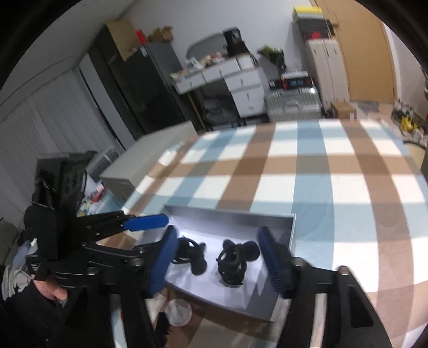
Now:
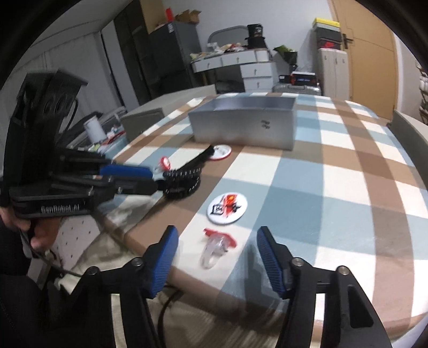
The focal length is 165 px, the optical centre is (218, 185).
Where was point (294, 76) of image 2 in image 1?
[285, 81]
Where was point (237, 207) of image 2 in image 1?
out of view
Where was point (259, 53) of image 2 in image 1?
[242, 60]
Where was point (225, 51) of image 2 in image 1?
[206, 65]
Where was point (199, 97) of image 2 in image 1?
[173, 147]
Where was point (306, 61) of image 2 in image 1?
[294, 58]
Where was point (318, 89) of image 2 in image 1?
[314, 89]
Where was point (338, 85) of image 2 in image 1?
[335, 80]
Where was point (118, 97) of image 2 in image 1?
[110, 131]
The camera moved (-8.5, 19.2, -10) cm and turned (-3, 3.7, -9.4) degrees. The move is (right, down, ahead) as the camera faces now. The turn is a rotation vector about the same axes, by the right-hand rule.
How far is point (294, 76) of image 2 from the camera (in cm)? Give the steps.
In image 1: (285, 81)
Lens distortion: too large to triangulate
Estimated depth ≈ 111.8 cm
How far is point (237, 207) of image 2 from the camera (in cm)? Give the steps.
In image 1: out of view, so can't triangulate
Estimated depth ≈ 16.3 cm
